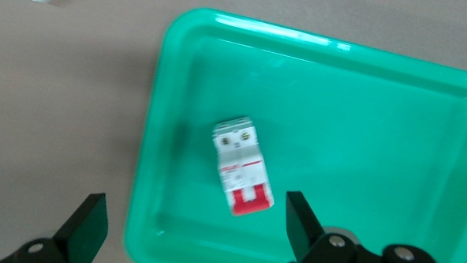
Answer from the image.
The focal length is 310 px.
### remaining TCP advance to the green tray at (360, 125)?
0.135 metres

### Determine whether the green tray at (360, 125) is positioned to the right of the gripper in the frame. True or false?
true

